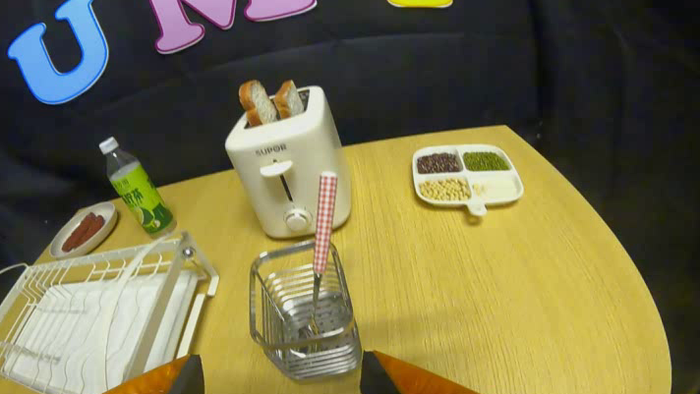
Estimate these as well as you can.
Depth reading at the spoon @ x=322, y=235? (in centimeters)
24.9
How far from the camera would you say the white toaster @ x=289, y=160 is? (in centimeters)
34.1
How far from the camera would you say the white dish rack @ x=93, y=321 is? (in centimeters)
30.7
